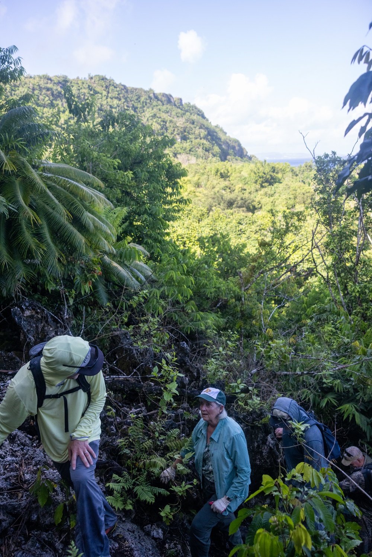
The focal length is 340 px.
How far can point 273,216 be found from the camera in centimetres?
2386

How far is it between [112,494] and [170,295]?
3977 millimetres

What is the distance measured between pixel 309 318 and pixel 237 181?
146 feet

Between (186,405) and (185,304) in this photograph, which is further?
(185,304)

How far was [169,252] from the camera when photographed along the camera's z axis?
11.5 meters

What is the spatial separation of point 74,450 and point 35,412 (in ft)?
1.26

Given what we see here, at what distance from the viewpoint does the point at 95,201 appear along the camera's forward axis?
21.9 ft

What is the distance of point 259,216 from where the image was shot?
1176 inches

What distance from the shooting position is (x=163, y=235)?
1278 cm

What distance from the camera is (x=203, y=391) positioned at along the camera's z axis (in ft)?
9.44

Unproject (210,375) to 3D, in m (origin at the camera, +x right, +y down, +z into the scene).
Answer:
(0.36, 1.45, 5.11)

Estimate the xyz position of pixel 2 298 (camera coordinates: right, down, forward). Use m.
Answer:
(-3.05, 0.33, 5.71)

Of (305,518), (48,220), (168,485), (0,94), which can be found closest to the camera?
(305,518)

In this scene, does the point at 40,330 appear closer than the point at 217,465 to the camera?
No

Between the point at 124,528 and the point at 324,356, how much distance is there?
11.4 ft

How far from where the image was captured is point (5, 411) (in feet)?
7.42

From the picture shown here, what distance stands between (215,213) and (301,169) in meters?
25.9

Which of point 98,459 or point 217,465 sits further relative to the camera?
point 98,459

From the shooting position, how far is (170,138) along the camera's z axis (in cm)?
1447

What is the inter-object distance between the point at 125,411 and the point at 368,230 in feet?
28.8

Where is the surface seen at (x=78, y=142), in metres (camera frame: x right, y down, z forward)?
(-3.72, -4.70, 11.84)

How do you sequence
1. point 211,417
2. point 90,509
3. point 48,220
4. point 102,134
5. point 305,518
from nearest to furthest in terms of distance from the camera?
1. point 305,518
2. point 90,509
3. point 211,417
4. point 48,220
5. point 102,134

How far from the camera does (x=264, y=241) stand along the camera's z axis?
40.7 ft
